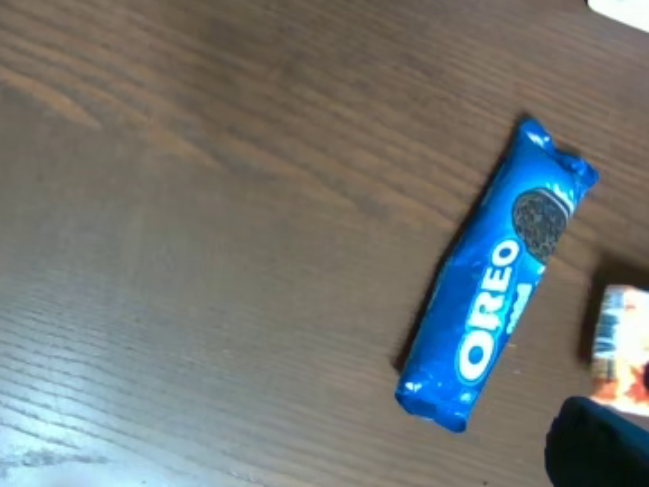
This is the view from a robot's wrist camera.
- Need the farther of the point at (370, 240) and the point at (17, 275) from the camera.
- The point at (370, 240).
- Need the farther of the point at (118, 184) and the point at (444, 204) from the camera.
- The point at (444, 204).
- Need the farther of the point at (487, 114) and the point at (83, 100) from the camera.
- The point at (487, 114).
